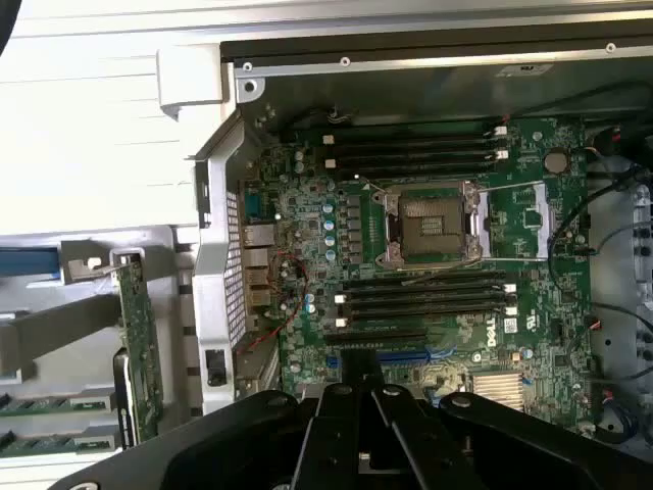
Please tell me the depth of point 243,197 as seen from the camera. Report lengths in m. 0.344 meters
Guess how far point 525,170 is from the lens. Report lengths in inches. 14.2 inches
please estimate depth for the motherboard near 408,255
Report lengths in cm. 36.1 centimeters
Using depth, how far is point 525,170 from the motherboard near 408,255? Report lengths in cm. 13.1 centimeters
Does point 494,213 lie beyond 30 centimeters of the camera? yep
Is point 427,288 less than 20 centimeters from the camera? nope
